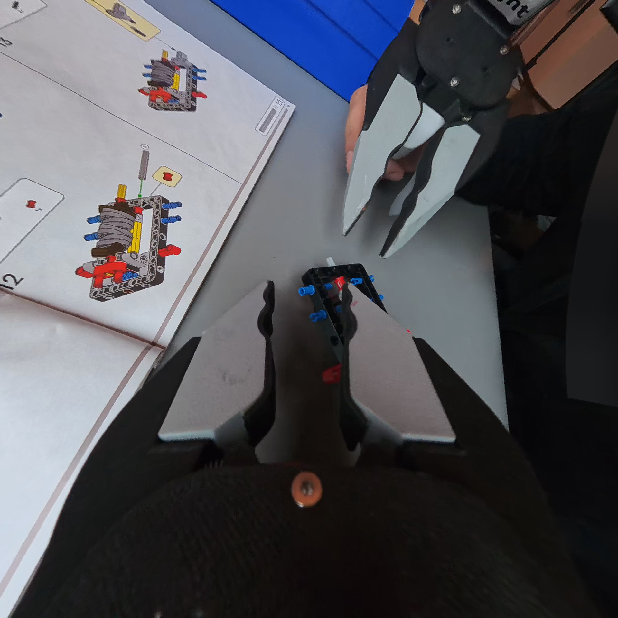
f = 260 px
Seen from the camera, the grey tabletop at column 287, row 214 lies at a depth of 0.21 meters.
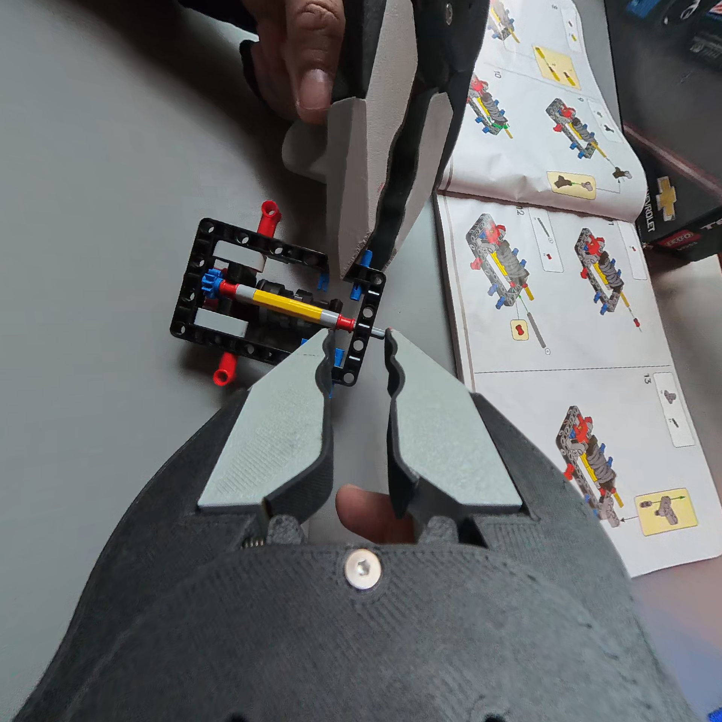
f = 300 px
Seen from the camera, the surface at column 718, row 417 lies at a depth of 0.25 meters.
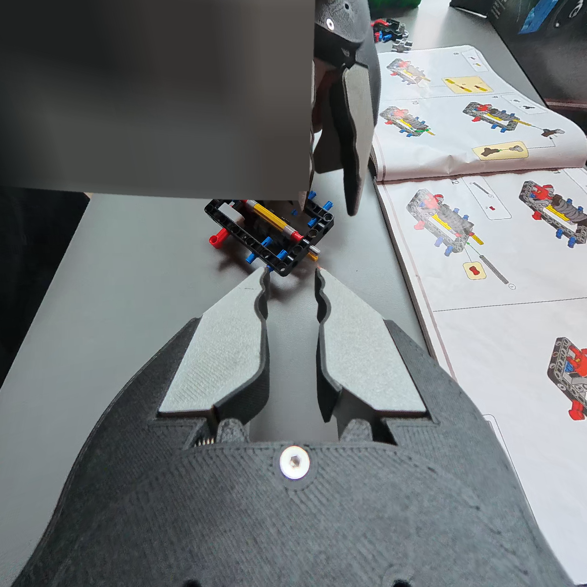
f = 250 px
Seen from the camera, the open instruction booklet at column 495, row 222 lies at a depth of 0.20 meters.
